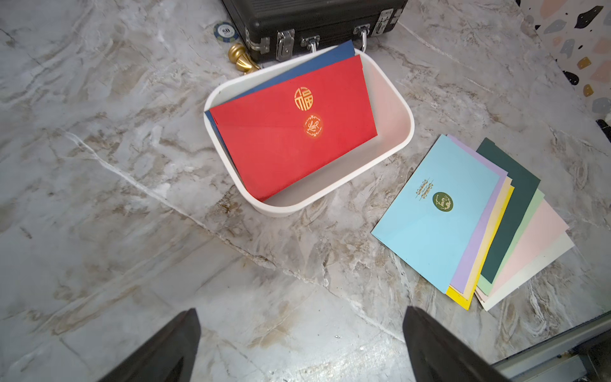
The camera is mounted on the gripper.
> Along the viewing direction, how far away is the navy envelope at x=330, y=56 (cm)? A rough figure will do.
27 cm
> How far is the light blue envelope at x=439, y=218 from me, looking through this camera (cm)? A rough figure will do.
31 cm
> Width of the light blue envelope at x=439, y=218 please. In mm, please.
118 mm
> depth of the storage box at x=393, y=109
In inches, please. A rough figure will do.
12 in
